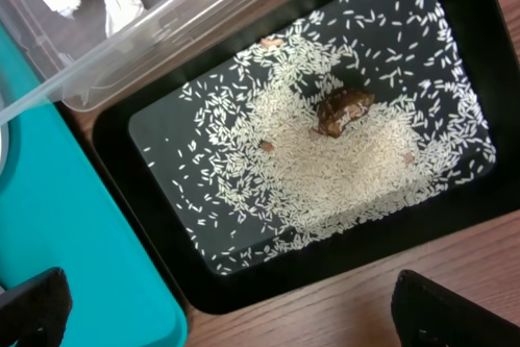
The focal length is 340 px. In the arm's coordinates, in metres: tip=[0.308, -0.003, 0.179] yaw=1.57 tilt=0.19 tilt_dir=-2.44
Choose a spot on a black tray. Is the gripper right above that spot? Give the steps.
Black tray: at (511, 187)
Spot straight below the gripper: (259, 143)
Gap right in the picture ≈ 0.178 m
Gap up in the picture ≈ -0.022 m
Picture right, in the arm's axes = (cos(yaw), sin(yaw)) = (cos(1.57), sin(1.57)) = (0.001, 1.000)
Picture up, in the arm's axes = (-sin(yaw), cos(yaw)) = (-1.000, 0.001)
Move = gap right × picture right + gap up × picture up = 0.178 × (0.001, 1.000) + (-0.022) × (-1.000, 0.001) = (0.022, 0.178) m
Goal = tip + move = (0.308, -0.003) + (0.022, 0.178) = (0.330, 0.175) m
Distance to move = √(0.022² + 0.178²) = 0.179 m
Lined up (within 0.02 m)? 0.179 ≥ 0.02, so no
